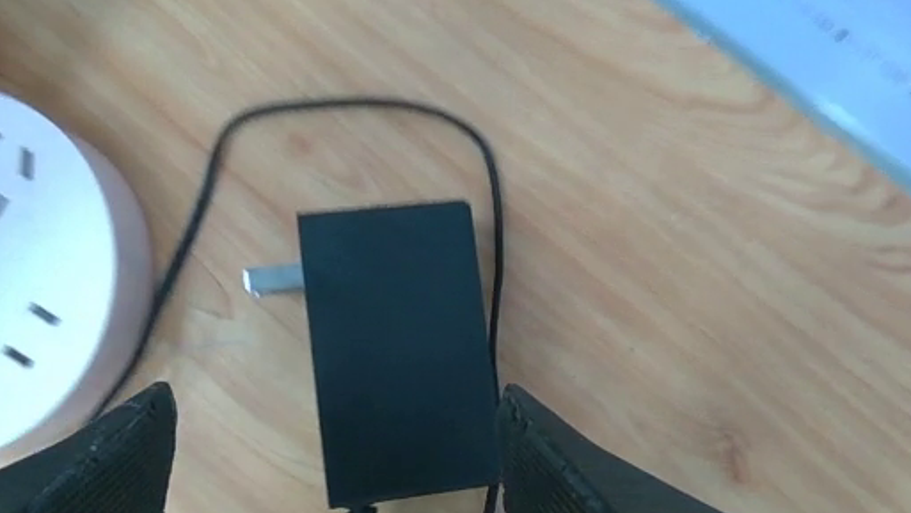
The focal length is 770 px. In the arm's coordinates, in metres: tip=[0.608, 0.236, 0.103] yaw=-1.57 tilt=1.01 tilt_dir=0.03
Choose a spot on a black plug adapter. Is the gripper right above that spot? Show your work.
Black plug adapter: pixel (407, 380)
Going straight down, the gripper lands at: (348, 403)
Error right in the picture ≈ 0.014 m
Error up in the picture ≈ 0.005 m
Picture right, in the arm's axes = (cos(yaw), sin(yaw)) = (cos(-1.57), sin(-1.57)) = (0.001, -1.000)
Picture up, in the arm's axes = (-sin(yaw), cos(yaw)) = (1.000, 0.001)
Move = error right × picture right + error up × picture up = 0.014 × (0.001, -1.000) + 0.005 × (1.000, 0.001) = (0.005, -0.014) m
Goal = tip + move = (0.608, 0.236) + (0.005, -0.014) = (0.613, 0.222) m
Length of the move = √(0.005² + (-0.014)²) = 0.015 m
Lined up (within 0.02 m)? 0.015 < 0.02, so yes
